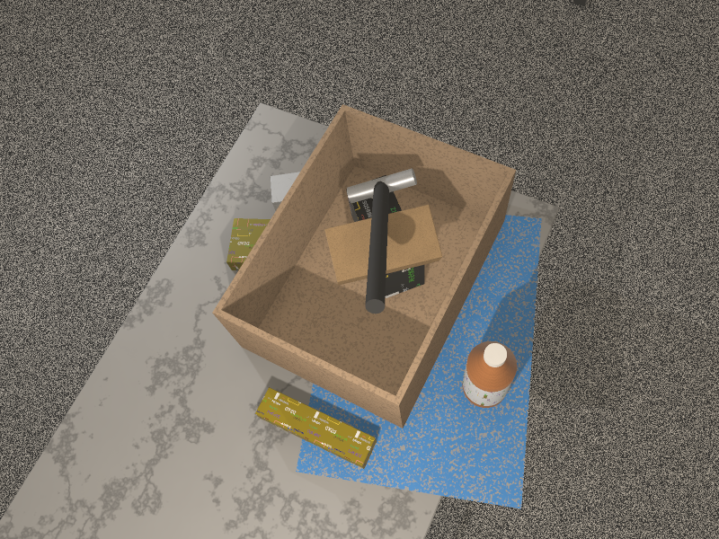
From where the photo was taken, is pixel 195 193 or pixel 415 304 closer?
pixel 415 304

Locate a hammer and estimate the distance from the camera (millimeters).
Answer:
[379,230], 965 millimeters

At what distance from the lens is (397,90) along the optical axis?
212.3cm

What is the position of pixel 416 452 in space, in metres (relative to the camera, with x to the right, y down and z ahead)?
(0.088, 0.281, 1.035)

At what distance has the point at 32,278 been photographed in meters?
1.971

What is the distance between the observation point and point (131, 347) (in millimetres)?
1146

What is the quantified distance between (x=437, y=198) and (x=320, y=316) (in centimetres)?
29.8

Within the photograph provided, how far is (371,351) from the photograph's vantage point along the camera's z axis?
1102 mm

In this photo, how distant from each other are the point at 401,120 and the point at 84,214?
3.301 feet

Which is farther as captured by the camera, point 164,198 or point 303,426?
point 164,198

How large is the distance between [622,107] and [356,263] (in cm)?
137.6

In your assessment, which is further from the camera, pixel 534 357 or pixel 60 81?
pixel 60 81

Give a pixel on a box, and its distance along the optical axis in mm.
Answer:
(316,428), 1027 mm

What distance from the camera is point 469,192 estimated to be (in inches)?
44.44

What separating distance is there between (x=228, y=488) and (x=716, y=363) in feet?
4.225

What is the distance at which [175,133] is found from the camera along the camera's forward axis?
2133 mm

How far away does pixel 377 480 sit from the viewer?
1024mm

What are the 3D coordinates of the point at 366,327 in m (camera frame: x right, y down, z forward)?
(0.011, 0.096, 1.119)

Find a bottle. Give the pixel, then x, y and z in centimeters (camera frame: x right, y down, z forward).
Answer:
(489, 374), at (17.8, 14.3, 92.3)

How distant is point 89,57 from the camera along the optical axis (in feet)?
7.516
